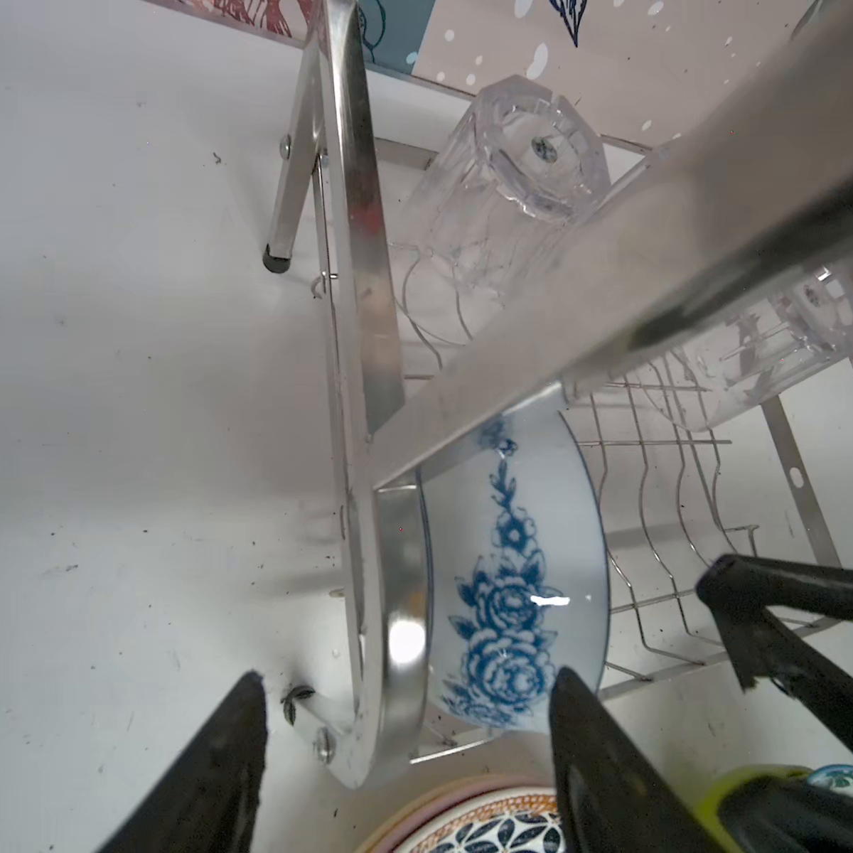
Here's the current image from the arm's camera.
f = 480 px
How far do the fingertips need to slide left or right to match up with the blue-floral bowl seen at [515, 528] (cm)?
Right: 3.1 centimetres
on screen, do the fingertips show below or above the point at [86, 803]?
Above
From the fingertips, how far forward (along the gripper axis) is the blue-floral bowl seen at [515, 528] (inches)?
1.6 inches
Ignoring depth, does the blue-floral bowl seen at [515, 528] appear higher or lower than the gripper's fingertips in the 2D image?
Higher
